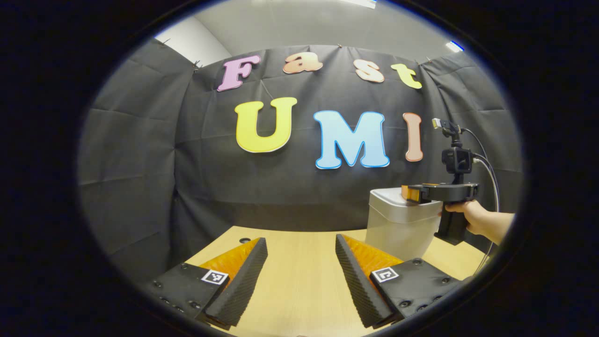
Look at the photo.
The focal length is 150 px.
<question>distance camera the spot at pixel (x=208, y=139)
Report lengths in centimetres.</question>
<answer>74.8 cm</answer>
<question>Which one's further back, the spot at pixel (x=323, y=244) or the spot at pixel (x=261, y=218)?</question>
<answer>The spot at pixel (x=261, y=218)</answer>
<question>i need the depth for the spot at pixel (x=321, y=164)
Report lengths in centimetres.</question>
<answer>71.6 cm</answer>
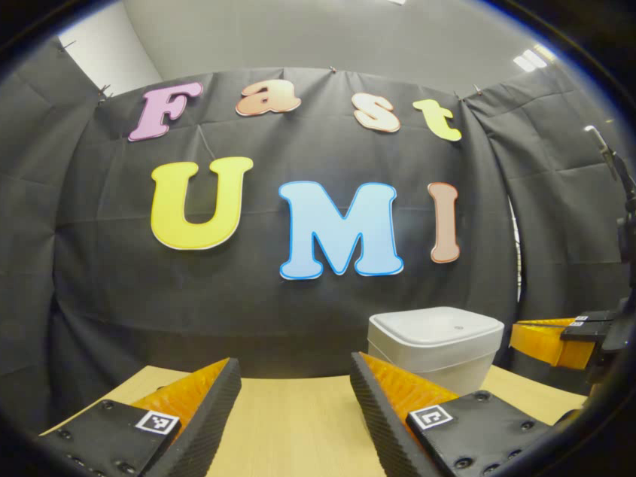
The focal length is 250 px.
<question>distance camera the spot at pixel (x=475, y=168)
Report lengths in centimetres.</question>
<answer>85.3 cm</answer>
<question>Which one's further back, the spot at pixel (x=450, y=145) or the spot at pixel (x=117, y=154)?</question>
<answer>The spot at pixel (x=450, y=145)</answer>
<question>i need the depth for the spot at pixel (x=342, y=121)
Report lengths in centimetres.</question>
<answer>80.5 cm</answer>
